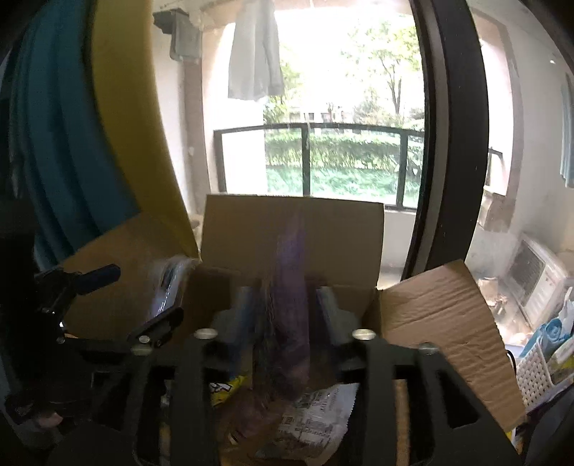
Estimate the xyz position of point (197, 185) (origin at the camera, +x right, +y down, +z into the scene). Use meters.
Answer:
(-0.744, -0.428, 1.793)

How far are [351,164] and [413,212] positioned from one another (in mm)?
638

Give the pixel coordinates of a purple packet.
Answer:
(290, 304)

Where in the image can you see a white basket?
(538, 365)

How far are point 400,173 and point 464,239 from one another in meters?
1.515

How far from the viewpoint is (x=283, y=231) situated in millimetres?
306

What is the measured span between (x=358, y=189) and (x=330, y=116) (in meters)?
0.604

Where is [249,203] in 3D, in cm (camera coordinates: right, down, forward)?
(-5.0, -4.6, 32.3)

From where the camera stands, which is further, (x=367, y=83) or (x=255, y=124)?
(x=255, y=124)

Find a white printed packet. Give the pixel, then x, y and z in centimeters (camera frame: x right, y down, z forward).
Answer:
(315, 412), at (3.2, 17.8, 16.7)

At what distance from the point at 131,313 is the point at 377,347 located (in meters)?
0.262

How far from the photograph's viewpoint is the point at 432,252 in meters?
0.238

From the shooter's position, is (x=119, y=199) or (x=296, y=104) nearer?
(x=119, y=199)

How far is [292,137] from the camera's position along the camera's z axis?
160.2 centimetres

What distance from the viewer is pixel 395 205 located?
160.8 centimetres

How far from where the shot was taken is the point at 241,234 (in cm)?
32.2

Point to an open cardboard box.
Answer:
(287,229)

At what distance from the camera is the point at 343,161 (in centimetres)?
158.8

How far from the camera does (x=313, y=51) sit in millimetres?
1226

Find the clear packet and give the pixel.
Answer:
(168, 286)

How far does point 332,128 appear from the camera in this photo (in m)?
1.498

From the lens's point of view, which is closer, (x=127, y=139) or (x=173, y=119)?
(x=127, y=139)
